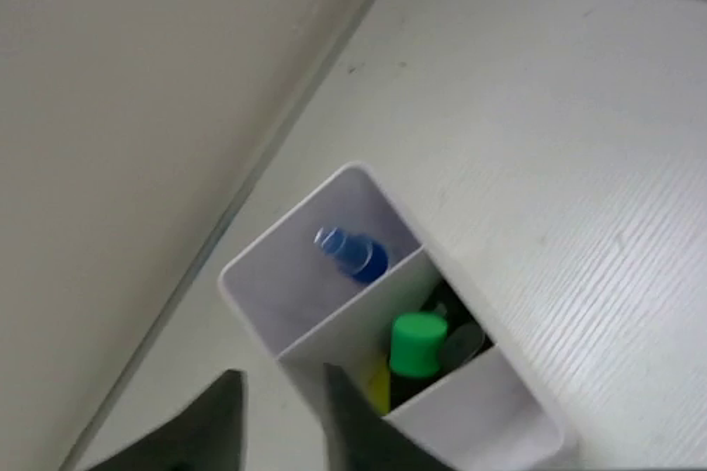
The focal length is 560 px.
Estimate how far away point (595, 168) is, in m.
0.33
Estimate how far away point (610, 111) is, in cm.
33.1
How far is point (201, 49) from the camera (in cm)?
40.6
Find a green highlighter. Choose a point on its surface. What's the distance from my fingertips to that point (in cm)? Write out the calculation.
Where the fingertips would meet: pixel (283, 379), depth ~ 14.9 cm
Green highlighter: pixel (418, 332), depth ~ 25.6 cm
Forward = object depth - fingertip depth = 25.6 - 14.9 = 10.7 cm
Right of the fingertips ~ 5.8 cm
Down from the fingertips ~ -0.8 cm
Total distance = sqrt(forward**2 + right**2 + down**2) = sqrt(10.7**2 + 5.8**2 + (-0.8)**2) = 12.2 cm
